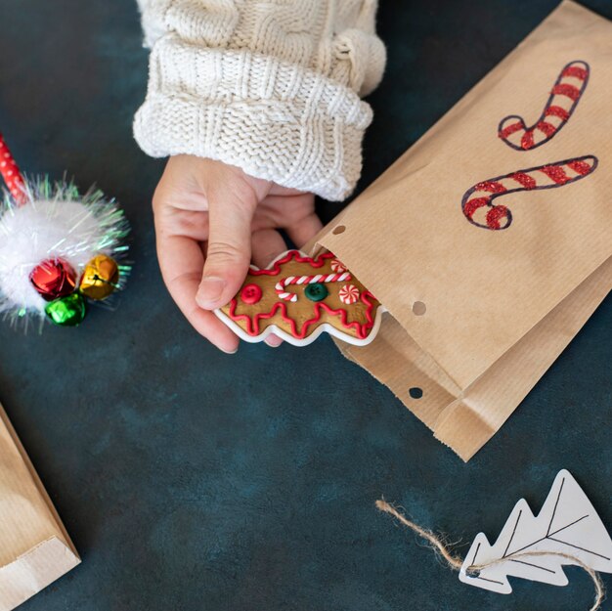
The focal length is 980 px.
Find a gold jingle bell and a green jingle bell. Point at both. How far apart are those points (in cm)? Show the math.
Gold jingle bell: at (100, 278), depth ≈ 46.1 cm
Green jingle bell: at (66, 310), depth ≈ 46.0 cm
Difference across the image ≈ 2.2 cm
Depth difference = 46.1 - 46.0 = 0.1 cm
Distance = √(difference across the image² + depth difference²) = √(2.2² + 0.1²) = 2.2 cm
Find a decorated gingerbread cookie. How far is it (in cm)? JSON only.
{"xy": [303, 303], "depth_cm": 42.7}
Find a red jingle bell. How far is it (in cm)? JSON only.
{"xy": [53, 279], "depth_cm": 45.6}
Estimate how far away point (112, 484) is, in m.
0.448
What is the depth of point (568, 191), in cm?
43.4
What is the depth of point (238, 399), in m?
0.456
